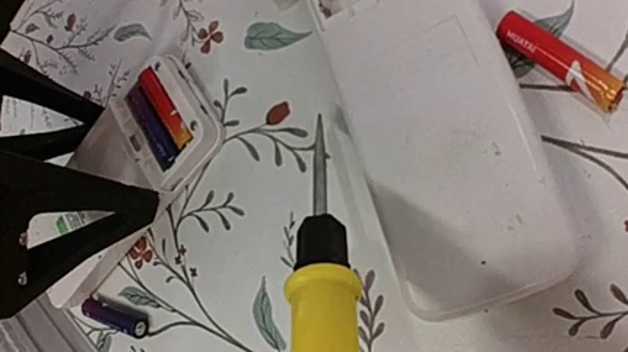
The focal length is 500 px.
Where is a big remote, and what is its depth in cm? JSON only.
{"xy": [453, 133], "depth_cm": 13.8}
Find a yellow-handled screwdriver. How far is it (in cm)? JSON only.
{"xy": [324, 337], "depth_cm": 9.9}
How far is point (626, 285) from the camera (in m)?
0.125
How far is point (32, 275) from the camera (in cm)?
16.5
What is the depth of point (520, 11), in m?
0.149
